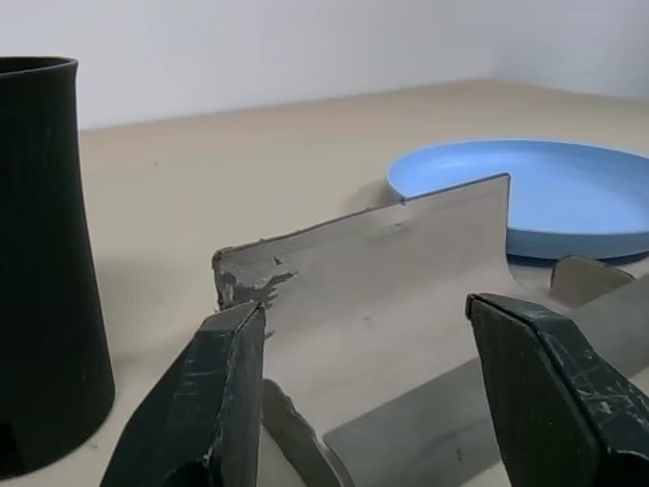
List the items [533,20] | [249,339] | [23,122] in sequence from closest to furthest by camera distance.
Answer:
[249,339], [23,122], [533,20]

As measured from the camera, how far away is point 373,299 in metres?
0.221

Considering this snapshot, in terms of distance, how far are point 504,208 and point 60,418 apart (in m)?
0.204

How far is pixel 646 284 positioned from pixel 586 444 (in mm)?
175

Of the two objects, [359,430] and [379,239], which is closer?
[359,430]

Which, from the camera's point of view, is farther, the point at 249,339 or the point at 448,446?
the point at 448,446

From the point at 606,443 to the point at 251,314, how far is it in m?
0.058

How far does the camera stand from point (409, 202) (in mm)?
225

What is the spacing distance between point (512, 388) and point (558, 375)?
15 millimetres

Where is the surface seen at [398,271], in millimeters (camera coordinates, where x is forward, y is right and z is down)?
(226, 32, 12)

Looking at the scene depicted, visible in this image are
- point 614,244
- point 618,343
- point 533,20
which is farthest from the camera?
point 533,20

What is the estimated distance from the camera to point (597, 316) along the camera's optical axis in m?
0.196

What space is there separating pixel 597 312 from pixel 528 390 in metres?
0.140

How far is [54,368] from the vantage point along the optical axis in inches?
6.37

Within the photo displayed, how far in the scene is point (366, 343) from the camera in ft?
0.698

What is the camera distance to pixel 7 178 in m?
0.136

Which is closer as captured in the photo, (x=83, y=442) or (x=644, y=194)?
(x=83, y=442)

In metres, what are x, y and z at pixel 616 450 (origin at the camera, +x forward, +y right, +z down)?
(0.060, 0.034, 0.024)

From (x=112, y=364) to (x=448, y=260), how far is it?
15.1cm

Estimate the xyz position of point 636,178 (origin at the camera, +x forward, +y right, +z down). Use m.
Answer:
(0.378, 0.223, -0.047)

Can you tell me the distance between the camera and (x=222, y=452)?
62 millimetres

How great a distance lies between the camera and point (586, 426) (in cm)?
6.4

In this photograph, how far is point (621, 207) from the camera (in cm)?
36.7
